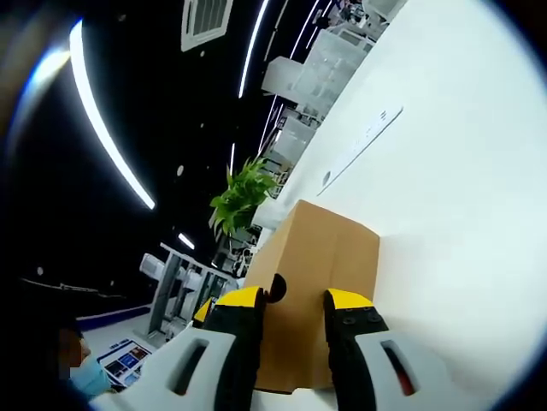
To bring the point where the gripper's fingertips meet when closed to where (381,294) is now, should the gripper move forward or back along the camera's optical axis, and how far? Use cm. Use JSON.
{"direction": "forward", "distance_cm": 3.1}

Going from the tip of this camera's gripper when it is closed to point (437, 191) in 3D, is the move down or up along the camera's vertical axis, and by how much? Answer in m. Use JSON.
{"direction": "up", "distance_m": 0.072}

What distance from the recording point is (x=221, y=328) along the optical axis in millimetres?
62

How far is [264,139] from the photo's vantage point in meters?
5.427

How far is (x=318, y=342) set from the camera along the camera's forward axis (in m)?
0.098

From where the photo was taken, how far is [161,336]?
4.665 feet

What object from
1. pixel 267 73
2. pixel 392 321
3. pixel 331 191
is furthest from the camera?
pixel 267 73

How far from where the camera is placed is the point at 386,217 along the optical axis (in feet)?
0.678

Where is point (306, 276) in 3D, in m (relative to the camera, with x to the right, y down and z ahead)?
(0.014, 0.048, 0.119)

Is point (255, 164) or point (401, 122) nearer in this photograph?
point (401, 122)

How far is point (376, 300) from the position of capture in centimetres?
16.0

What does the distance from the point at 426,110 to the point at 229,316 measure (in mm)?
317

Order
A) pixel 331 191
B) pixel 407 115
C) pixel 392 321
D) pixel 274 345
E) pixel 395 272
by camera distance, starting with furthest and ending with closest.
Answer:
pixel 331 191 → pixel 407 115 → pixel 395 272 → pixel 392 321 → pixel 274 345

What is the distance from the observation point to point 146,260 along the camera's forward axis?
157.3 centimetres

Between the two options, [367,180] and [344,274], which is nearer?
[344,274]

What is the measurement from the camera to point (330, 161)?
0.567m

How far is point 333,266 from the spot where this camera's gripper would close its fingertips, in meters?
0.027

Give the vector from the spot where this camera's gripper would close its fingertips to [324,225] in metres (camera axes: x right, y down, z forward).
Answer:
(0.020, -0.041, 0.015)

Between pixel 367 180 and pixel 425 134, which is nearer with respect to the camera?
pixel 425 134

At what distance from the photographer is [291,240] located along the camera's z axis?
0.127 m

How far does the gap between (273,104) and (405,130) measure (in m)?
5.721

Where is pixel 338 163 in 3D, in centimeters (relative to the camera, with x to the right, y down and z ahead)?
(14.6, -12.2, 48.0)

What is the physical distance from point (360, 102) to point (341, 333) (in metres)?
0.610

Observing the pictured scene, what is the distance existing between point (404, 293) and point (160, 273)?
2.283 meters

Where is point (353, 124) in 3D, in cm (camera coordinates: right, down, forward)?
(20.3, -24.9, 47.2)

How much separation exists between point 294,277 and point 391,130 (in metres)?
0.297
